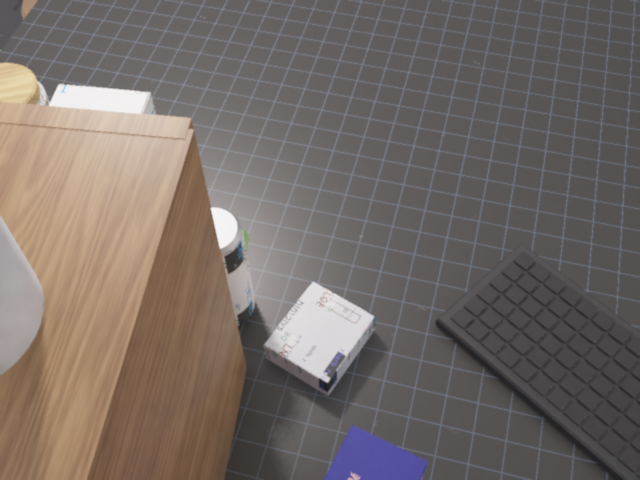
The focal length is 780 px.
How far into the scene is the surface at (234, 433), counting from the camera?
0.701 meters
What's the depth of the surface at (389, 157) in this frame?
0.884 meters
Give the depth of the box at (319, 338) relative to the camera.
0.722 meters
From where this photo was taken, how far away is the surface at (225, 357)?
0.629 meters
